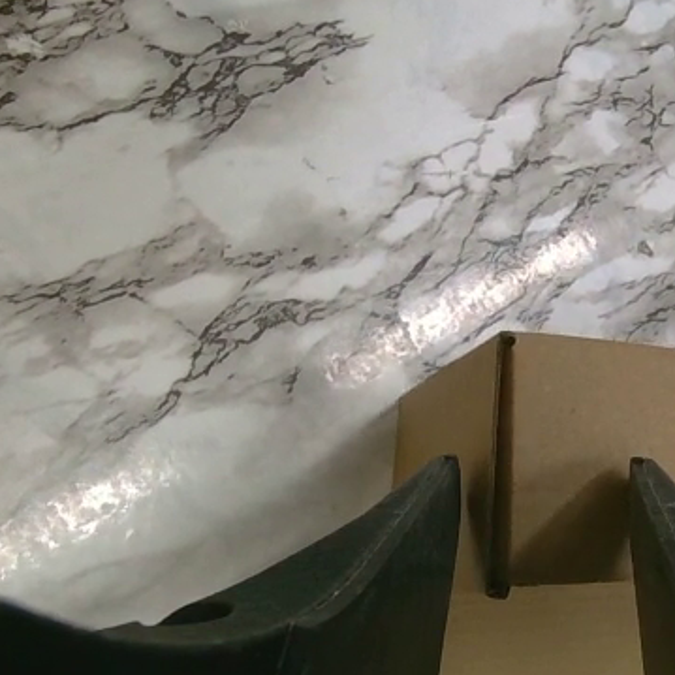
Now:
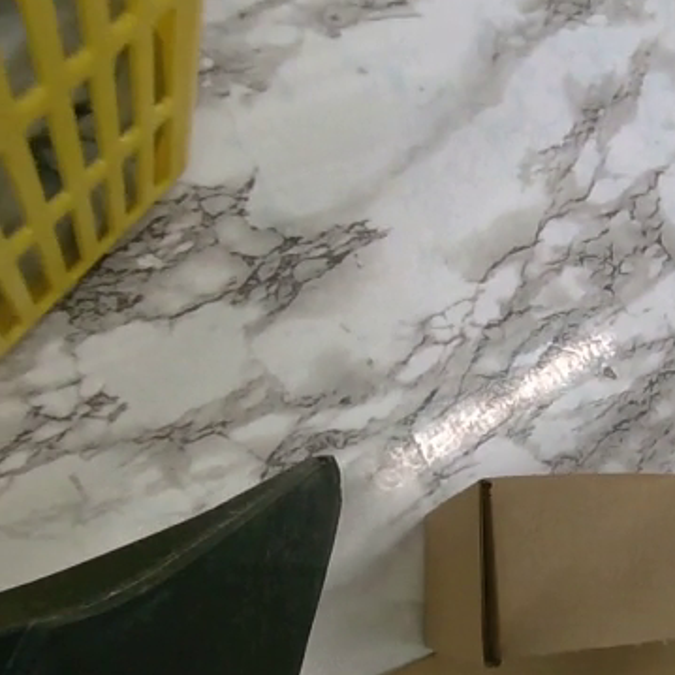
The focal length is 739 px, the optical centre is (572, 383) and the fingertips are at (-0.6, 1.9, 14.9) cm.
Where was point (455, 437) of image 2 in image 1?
[453, 317]
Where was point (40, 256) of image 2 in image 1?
out of view
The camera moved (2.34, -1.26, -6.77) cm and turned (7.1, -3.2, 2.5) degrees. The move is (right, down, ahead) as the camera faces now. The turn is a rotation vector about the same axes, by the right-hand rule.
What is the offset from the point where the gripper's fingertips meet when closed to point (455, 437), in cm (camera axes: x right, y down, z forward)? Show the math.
In image 1: (453, 317)
Lens distortion: small
Corrected for the turn = (453, 317) rotated by (-7.1, 3.2, -2.5) degrees = (495, 413)
Shift in x = 495 - 455 = 40 px
Pixels from centre = 495 - 572 = -77 px
Depth = (focal length * move right - pixels from centre * move ahead) / shift = (739 * 2.34 - (-77) * (-6.77)) / 40 = (1729.26 - 521.29) / 40 = 1207.97 / 40 = 30.2 cm
Right of the camera = (x - centre x) * depth / focal length = (455 - 572) * 30.2 / 739 = -4.8 cm
Down from the camera = (y - centre y) * depth / focal length = (437 - 383) * 30.2 / 739 = 2.2 cm
From the fingertips = (right, down, depth) - fingertips = (-4.8, 2.2, 30.2) - (-0.6, 1.9, 14.9) = (-4.2, 0.3, 15.3) cm
Would the fingertips close on that exact spot? no
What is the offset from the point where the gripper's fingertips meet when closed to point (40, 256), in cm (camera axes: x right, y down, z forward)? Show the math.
In image 1: out of view, so can't triangulate
Depth by eye ≈ 22.2 cm
Right of the camera ≈ -16.2 cm
Down from the camera ≈ -3.9 cm
From the fingertips = (right, down, depth) - fingertips = (-16.2, -3.9, 22.2) - (-0.6, 1.9, 14.9) = (-15.6, -5.8, 7.3) cm
Would the fingertips close on that exact spot? no
